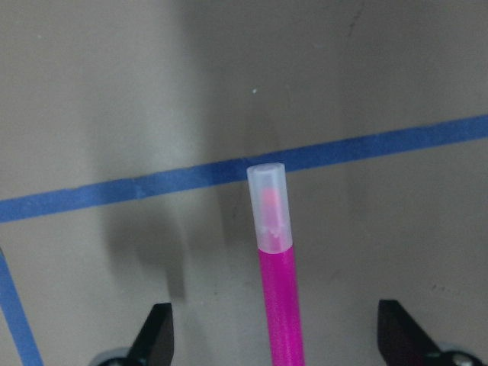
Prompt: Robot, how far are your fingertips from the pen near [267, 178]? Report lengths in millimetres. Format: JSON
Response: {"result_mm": 61}

